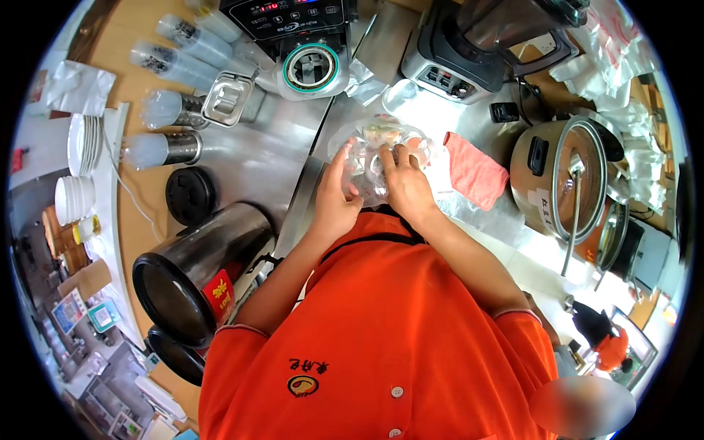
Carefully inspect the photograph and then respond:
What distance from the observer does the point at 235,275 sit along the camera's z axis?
1.511 feet

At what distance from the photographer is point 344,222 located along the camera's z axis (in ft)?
1.200

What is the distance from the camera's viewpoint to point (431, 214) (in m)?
0.384

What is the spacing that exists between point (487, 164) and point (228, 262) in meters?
0.774

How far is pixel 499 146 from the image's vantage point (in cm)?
60.2

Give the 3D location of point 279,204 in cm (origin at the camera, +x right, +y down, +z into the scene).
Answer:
(-22.0, -2.9, 67.4)

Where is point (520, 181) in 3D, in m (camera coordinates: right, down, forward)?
(0.510, -0.097, 0.531)

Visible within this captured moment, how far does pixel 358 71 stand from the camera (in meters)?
0.546

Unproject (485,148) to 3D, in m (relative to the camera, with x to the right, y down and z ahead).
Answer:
(0.432, -0.208, 0.611)

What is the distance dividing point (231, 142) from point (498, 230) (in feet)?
3.450

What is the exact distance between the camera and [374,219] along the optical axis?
19.88 inches

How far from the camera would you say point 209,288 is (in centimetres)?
32.5

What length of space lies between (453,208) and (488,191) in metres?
0.136

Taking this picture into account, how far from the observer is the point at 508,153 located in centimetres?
60.1

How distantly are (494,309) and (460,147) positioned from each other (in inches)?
18.76

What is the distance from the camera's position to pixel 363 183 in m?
0.507

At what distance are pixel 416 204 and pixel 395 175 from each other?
2.54 inches
